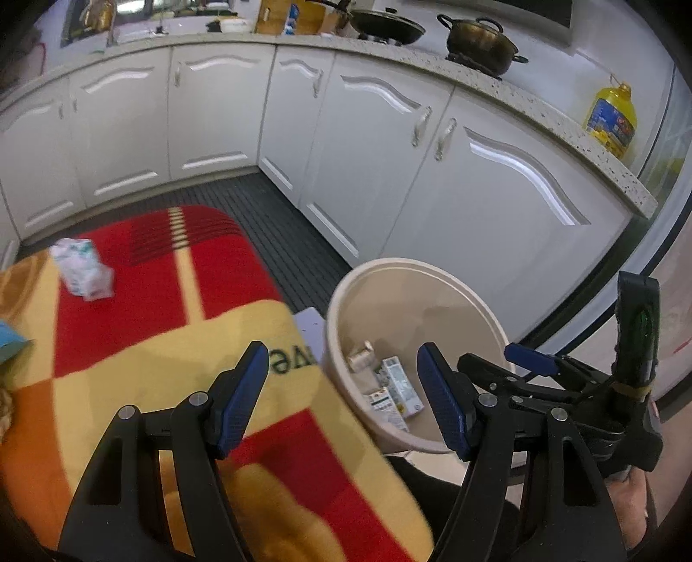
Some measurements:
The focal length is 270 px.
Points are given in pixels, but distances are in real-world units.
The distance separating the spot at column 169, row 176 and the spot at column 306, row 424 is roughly fifty-one inches.
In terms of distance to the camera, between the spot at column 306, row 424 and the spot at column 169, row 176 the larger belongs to the spot at column 169, row 176.
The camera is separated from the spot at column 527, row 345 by nineteen inches.
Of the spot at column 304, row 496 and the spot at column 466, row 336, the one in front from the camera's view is the spot at column 304, row 496.
